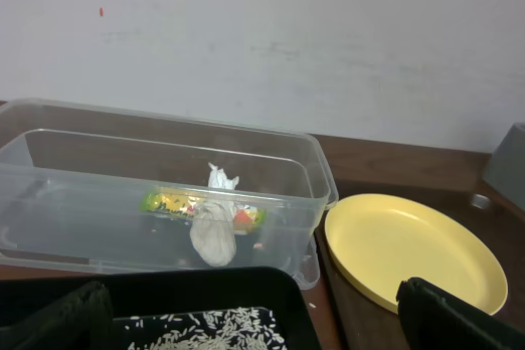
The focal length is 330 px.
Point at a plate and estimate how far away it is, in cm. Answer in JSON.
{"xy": [396, 240], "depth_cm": 37.8}
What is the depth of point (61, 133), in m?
0.359
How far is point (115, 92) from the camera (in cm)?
57.5
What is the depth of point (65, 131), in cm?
35.8
